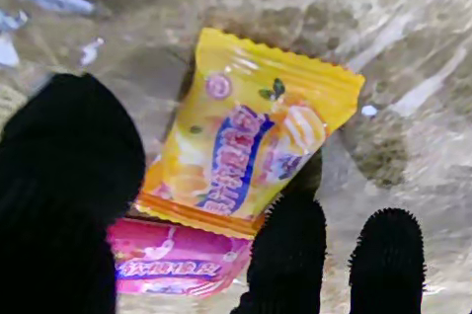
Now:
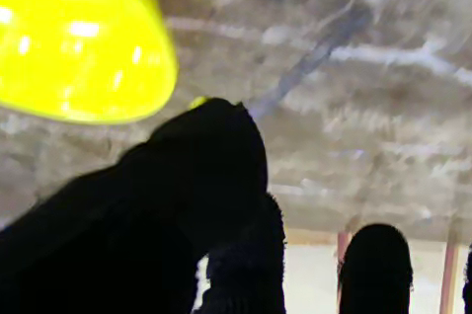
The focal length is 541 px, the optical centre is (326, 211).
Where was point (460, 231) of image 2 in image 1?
out of view
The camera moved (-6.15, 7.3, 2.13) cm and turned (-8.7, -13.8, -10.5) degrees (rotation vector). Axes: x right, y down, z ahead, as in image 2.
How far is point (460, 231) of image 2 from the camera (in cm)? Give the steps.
In image 1: out of view, so can't triangulate
Depth by eye ≈ 43.7 cm
